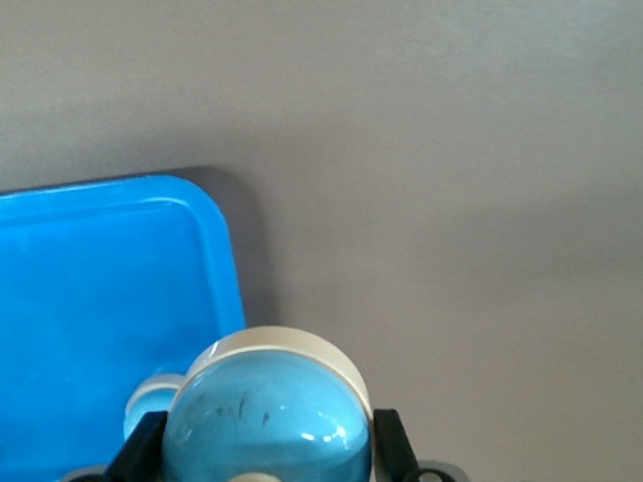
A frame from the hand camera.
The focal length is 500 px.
Q: What's the camera's distance to the blue bell at 268,453?
A: 168 mm
B: 118 mm
A: B
Q: What is the depth value of point 328,200?
A: 194 mm
B: 302 mm
A: B
Q: For this image, is the camera closer to point 365,14 or not, when compared with point 429,366?
A: No
B: Yes
A: B
Q: What distance separates point 555,413 from the camera?
A: 997 mm
B: 341 mm
C: 1706 mm
D: 583 mm
A: B
